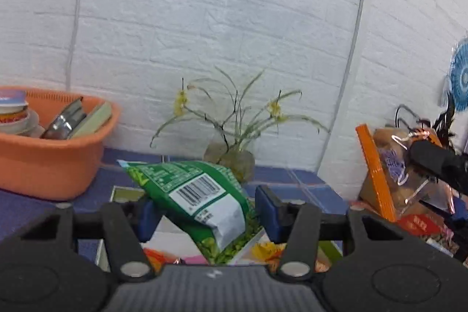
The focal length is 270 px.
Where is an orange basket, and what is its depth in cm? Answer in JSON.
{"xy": [25, 169], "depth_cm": 31.9}
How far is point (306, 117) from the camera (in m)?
0.675
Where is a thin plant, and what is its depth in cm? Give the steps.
Position in the image: (237, 129)
Edge pixels: (218, 67), (242, 150)
Size in the image = sqrt((242 - 218)^2 + (150 - 67)^2) = 86 px
Real size: about 19.1 cm
Distance from the camera = focal length * real size / size in the image = 270 * 19.1 / 86 = 60.0 cm
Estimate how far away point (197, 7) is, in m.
0.548
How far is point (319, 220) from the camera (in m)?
0.086
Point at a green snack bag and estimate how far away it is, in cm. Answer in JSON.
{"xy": [197, 191], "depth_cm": 12.9}
